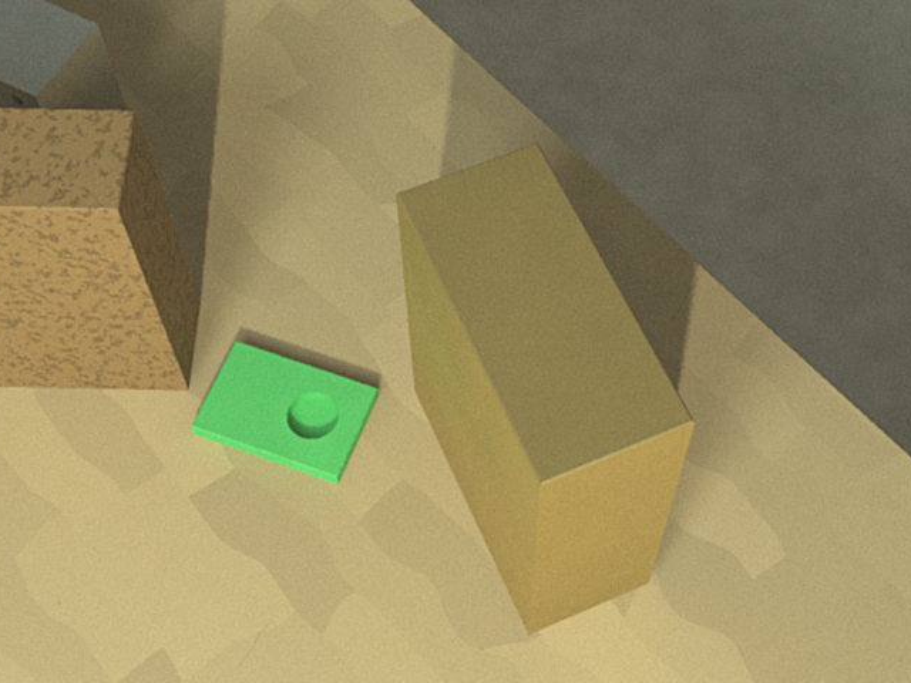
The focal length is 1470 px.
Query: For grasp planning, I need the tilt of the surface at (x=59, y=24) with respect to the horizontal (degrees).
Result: 0°.
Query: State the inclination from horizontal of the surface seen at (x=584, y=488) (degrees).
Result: 90°.
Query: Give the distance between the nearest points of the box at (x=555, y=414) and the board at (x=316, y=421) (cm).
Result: 1.7 cm.
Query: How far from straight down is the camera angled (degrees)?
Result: 29°.
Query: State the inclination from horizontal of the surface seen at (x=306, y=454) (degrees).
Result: 0°.
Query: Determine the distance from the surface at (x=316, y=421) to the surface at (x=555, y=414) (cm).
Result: 20.3 cm.
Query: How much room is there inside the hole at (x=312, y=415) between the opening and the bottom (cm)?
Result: 0.7 cm.
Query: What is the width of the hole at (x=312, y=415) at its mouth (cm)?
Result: 2.4 cm.
